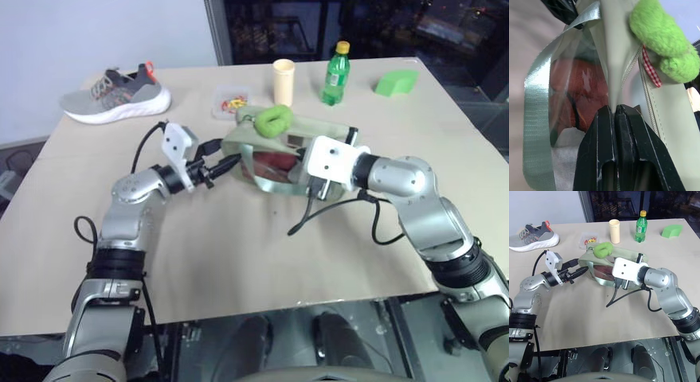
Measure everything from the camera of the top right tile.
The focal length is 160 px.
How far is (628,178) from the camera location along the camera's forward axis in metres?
0.063

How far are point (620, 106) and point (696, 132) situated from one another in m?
0.065

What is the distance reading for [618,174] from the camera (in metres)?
0.064

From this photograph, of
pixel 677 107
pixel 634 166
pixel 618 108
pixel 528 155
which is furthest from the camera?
pixel 528 155

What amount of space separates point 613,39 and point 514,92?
15.6cm

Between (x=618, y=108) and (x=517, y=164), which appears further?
(x=517, y=164)

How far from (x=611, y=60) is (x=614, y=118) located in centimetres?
3.8

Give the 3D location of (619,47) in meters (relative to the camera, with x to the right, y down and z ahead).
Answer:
(0.010, -0.031, 0.103)

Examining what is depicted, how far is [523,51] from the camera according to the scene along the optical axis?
0.764ft

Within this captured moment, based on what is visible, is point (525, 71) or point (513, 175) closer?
point (513, 175)

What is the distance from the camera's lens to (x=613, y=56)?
10.0cm

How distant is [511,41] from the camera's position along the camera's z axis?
226 mm

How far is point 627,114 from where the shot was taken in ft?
0.258

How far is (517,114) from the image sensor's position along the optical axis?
186 millimetres

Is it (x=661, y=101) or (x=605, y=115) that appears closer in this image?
(x=605, y=115)

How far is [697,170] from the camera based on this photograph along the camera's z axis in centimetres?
10.8

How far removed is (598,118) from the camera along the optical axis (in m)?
0.075

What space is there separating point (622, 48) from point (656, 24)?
0.030 metres

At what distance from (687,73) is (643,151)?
88 millimetres

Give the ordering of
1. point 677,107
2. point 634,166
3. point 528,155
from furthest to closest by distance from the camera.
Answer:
point 528,155, point 677,107, point 634,166

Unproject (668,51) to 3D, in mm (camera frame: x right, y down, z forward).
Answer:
(45, -31, 113)

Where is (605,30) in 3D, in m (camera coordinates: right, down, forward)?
(0.001, -0.043, 0.105)

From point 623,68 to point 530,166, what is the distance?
0.146m
